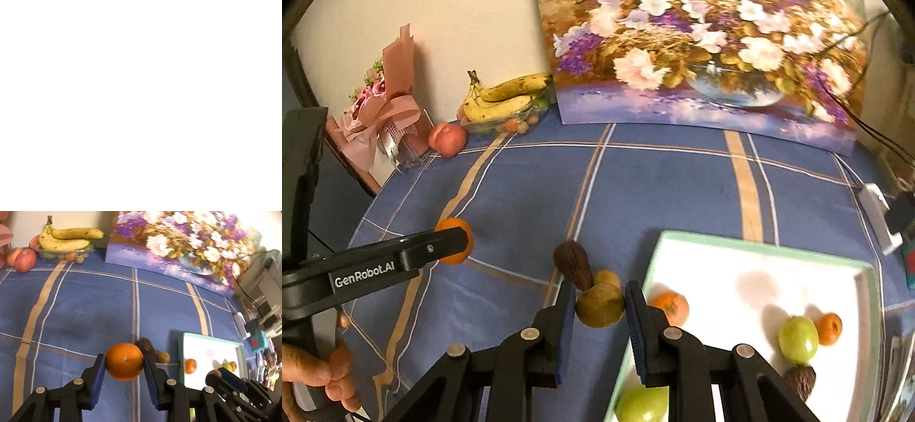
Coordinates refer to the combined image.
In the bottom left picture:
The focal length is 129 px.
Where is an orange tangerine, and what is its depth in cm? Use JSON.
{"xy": [124, 361], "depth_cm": 11.1}
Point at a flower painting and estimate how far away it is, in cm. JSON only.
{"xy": [180, 237], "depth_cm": 29.7}
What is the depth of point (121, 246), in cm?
33.3
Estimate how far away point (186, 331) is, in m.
0.299
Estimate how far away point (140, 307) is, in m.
0.305
